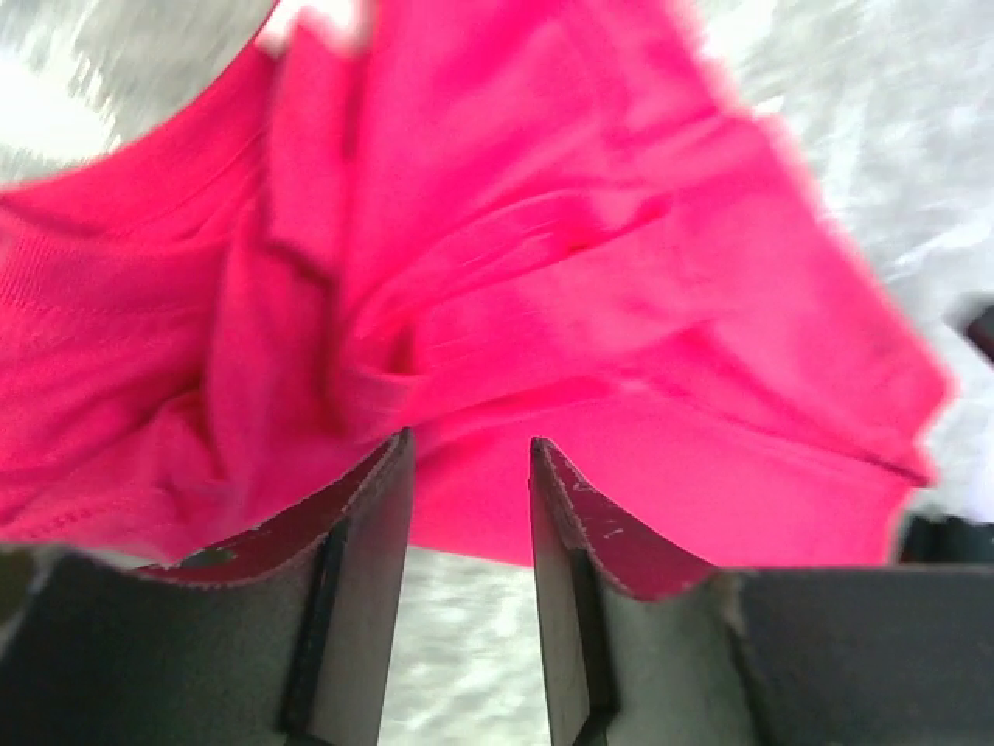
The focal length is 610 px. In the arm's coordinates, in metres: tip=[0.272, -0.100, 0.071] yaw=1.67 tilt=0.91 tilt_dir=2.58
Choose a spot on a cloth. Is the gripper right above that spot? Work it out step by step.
Cloth: pixel (502, 226)
Going straight down, the gripper lands at: (405, 420)
Error right in the image ≈ 0.040 m
Error up in the image ≈ 0.054 m
Image right, in the arm's axes = (cos(yaw), sin(yaw)) = (cos(1.67), sin(1.67)) = (-0.099, 0.995)
Image up, in the arm's axes = (-sin(yaw), cos(yaw)) = (-0.995, -0.099)
Move = error right × image right + error up × image up = 0.040 × (-0.099, 0.995) + 0.054 × (-0.995, -0.099) = (-0.058, 0.034) m
New position = tip + move = (0.272, -0.100) + (-0.058, 0.034) = (0.214, -0.066) m
Distance to move = √((-0.058)² + 0.034²) = 0.067 m
Lined up (within 0.02 m)? 0.067 ≥ 0.02, so no
